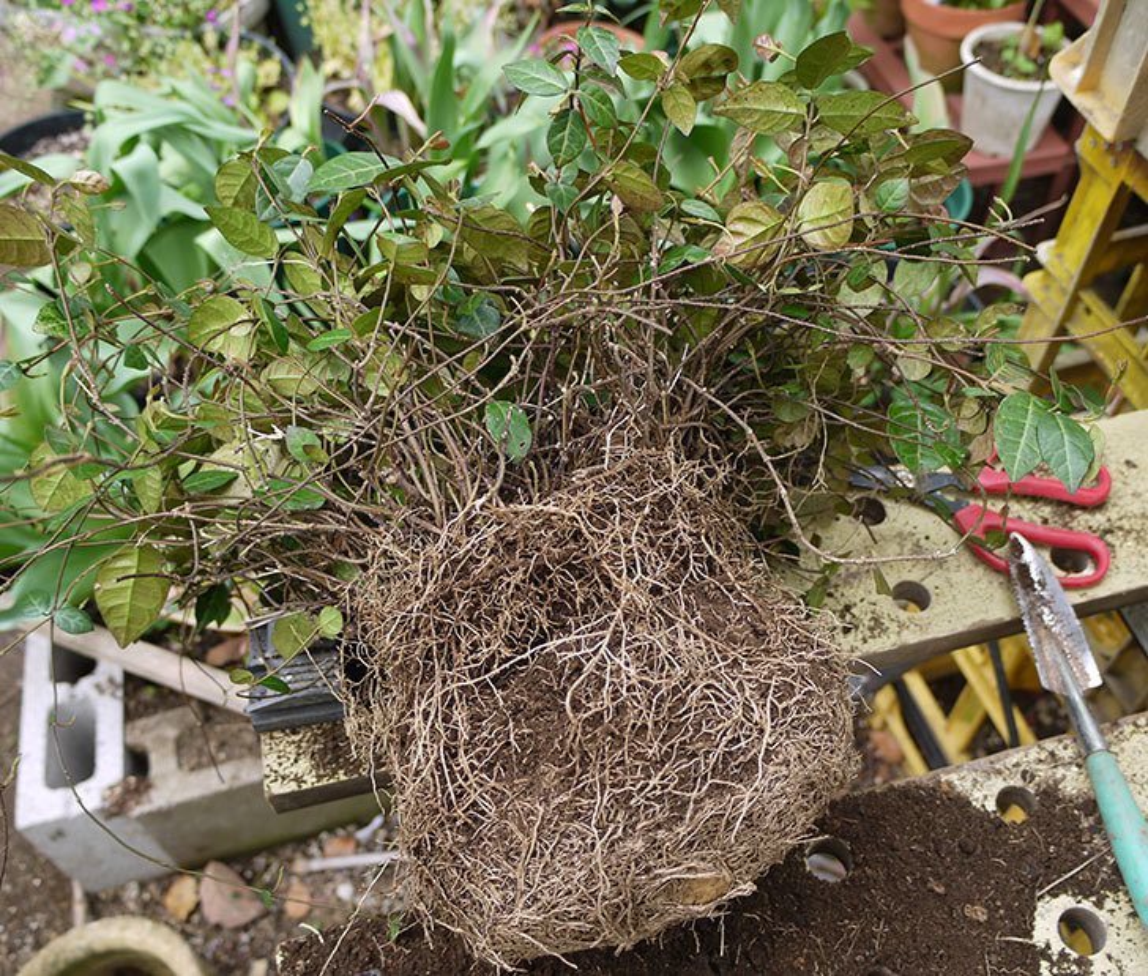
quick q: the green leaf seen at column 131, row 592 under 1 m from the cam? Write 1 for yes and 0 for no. 1
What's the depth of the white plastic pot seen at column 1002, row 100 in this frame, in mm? Roughly 1589 mm.
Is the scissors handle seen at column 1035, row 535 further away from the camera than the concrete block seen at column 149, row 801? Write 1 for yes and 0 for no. 0
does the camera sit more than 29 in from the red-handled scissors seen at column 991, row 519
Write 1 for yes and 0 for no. 1
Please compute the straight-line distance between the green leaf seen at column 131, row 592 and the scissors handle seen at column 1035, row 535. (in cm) Approximately 58.6 cm.
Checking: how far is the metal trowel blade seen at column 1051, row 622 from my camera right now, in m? 0.939 m.
